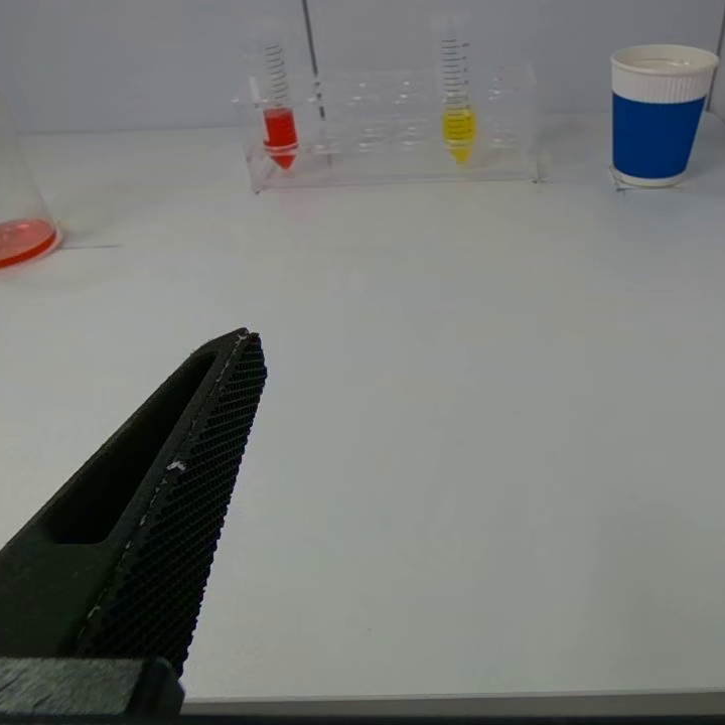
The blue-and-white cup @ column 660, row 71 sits 45.6 centimeters from the camera.
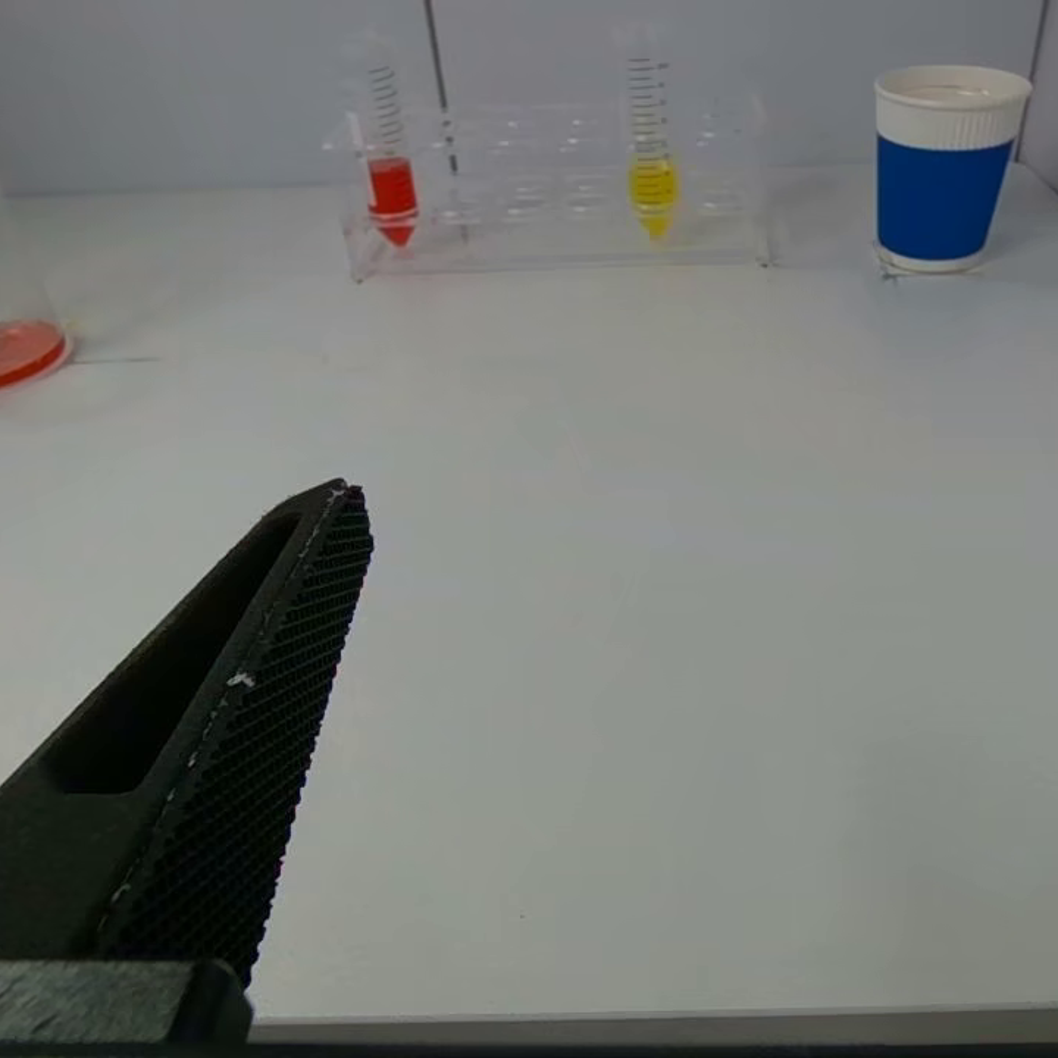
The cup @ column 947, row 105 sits 45.6 centimeters from the camera.
